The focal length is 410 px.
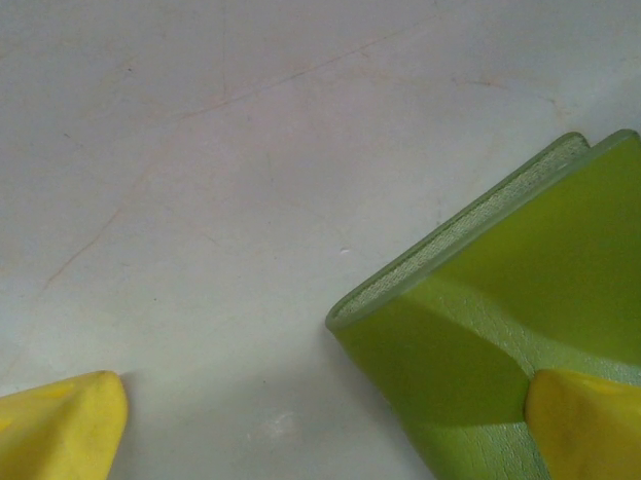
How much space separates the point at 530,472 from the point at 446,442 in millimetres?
22

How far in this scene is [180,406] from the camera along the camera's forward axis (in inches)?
3.89

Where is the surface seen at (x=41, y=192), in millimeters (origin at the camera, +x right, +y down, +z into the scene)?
(-63, -11, 91)

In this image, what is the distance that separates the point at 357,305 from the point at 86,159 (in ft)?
0.231

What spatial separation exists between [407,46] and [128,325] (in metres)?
0.093

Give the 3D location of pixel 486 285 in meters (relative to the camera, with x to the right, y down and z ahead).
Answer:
(0.035, 0.010, 0.085)

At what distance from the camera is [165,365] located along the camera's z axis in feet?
0.319

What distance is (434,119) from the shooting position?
95 mm

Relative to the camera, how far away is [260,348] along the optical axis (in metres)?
0.098

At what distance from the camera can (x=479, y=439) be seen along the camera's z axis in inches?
3.54

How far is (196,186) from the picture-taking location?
93 mm

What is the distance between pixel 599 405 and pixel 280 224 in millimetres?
72

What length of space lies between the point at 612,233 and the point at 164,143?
10.1cm

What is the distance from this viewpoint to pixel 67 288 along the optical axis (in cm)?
9.4

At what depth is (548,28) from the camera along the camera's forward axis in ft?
0.311

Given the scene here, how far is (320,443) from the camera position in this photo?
0.102 metres

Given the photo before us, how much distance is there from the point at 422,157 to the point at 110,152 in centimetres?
7.2

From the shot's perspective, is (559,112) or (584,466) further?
(559,112)

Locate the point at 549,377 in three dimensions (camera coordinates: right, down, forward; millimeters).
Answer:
(49, 29, 85)
